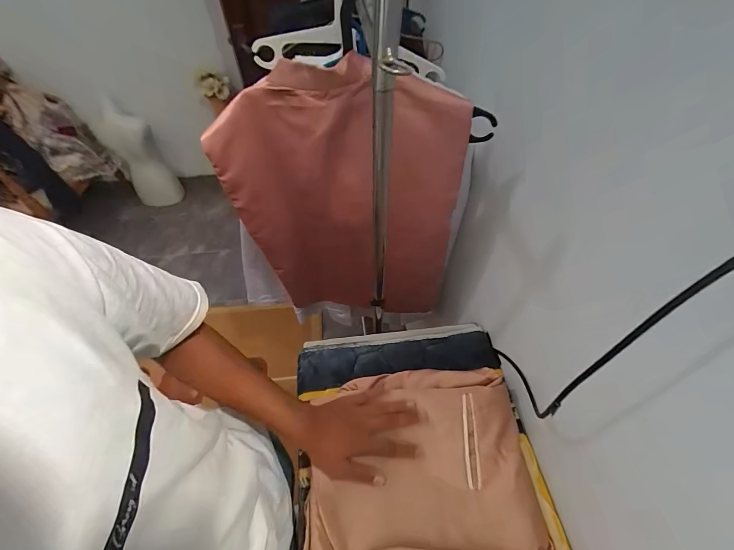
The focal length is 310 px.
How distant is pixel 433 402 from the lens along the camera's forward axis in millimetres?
537

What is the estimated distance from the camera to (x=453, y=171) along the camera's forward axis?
528mm

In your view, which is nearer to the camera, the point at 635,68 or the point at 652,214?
the point at 635,68

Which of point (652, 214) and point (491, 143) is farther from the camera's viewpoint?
point (652, 214)

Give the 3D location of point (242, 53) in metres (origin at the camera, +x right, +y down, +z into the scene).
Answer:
(-0.641, -1.143, 1.620)

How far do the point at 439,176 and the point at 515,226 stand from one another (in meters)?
0.287

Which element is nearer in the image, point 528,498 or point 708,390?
point 708,390

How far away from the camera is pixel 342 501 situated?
1.550 feet

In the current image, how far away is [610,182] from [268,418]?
0.811 meters

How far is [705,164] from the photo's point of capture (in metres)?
0.637

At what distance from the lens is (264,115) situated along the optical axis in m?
0.492

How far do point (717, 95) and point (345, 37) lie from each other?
677 mm

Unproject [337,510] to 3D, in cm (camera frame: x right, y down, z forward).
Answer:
(-4.4, 35.1, 46.7)

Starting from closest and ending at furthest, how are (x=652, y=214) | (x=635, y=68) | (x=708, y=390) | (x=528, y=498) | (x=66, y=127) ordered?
(x=708, y=390) → (x=528, y=498) → (x=635, y=68) → (x=652, y=214) → (x=66, y=127)

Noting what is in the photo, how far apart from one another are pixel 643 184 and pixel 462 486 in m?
0.712

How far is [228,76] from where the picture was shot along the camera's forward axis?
1.901m

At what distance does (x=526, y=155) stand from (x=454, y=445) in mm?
531

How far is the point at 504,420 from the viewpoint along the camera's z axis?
52.8 cm

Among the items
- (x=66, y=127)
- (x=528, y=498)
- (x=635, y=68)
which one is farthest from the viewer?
(x=66, y=127)

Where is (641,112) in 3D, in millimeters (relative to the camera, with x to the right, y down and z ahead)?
(513, -304, 586)

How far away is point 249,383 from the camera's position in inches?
18.02

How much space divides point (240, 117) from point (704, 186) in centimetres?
91.9

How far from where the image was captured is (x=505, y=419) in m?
0.529
